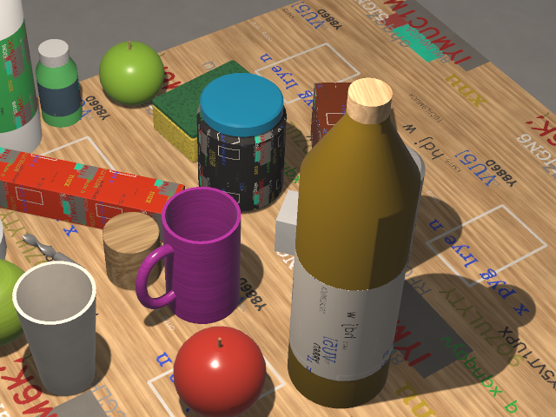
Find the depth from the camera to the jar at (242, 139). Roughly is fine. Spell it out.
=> one hundred five centimetres
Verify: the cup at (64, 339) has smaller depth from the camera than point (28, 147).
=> yes
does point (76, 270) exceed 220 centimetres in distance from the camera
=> no
